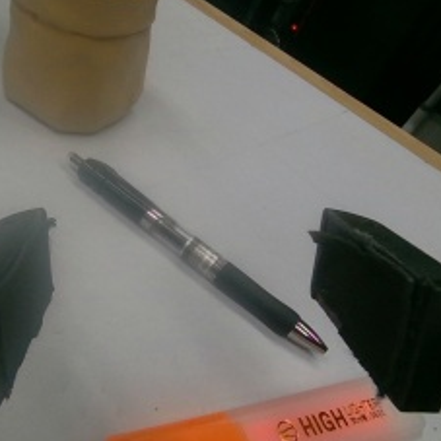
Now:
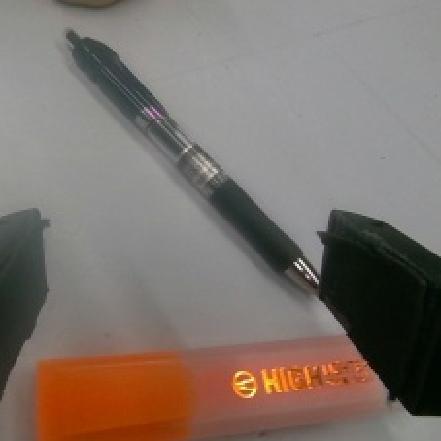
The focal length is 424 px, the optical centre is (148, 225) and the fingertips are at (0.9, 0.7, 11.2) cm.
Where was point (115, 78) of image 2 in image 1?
[119, 189]
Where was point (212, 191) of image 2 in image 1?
[215, 274]
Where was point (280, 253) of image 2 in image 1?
[281, 319]
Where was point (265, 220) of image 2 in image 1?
[263, 293]
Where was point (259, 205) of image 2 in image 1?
[253, 282]
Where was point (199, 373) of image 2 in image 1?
[248, 427]
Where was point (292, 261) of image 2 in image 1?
[293, 324]
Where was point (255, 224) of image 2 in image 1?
[256, 297]
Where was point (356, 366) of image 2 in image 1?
[370, 404]
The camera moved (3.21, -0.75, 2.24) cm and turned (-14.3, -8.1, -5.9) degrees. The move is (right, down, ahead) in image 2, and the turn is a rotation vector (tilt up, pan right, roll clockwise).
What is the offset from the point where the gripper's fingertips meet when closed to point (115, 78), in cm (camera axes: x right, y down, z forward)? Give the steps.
In image 1: (119, 189)
Lens distortion: small
Without the rotation = (119, 189) rotated by (14.3, 8.1, 5.9) degrees = (189, 78)
Disparity in x = 189 − 115 = 74 px
Pixels from centre = 189 − 148 = 41 px
Depth = (focal length × move right − pixels from centre × move ahead) / disparity = (424 × 3.21 − 41 × 2.24) / 74 = (1361.04 − 91.84) / 74 = 1269.2 / 74 = 17.2 cm
Right of the camera = (x − centre x) × depth / focal length = (115 − 148) × 17.2 / 424 = -1.3 cm
Down from the camera = (y − centre y) × depth / focal length = (78 − 225) × 17.2 / 424 = -6.0 cm
Offset = (right, down, depth) − fingertips = (-1.3, -6.0, 17.2) − (0.9, 0.7, 11.2) = (-2.2, -6.7, 6.0) cm
Would the fingertips close on that exact spot? no
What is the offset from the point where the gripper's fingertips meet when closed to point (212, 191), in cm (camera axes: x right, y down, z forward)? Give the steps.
In image 1: (215, 274)
Lens distortion: small
Without the rotation = (215, 274) rotated by (14.3, 8.1, 5.9) degrees = (278, 178)
Disparity in x = 278 − 212 = 66 px
Pixels from centre = 278 − 148 = 130 px
Depth = (focal length × move right − pixels from centre × move ahead) / disparity = (424 × 3.21 − 130 × 2.24) / 66 = (1361.04 − 291.2) / 66 = 1069.84 / 66 = 16.2 cm
Right of the camera = (x − centre x) × depth / focal length = (212 − 148) × 16.2 / 424 = 2.4 cm
Down from the camera = (y − centre y) × depth / focal length = (191 − 225) × 16.2 / 424 = -1.3 cm
Offset = (right, down, depth) − fingertips = (2.4, -1.3, 16.2) − (0.9, 0.7, 11.2) = (1.5, -2.0, 5.0) cm
Would the fingertips close on that exact spot? no
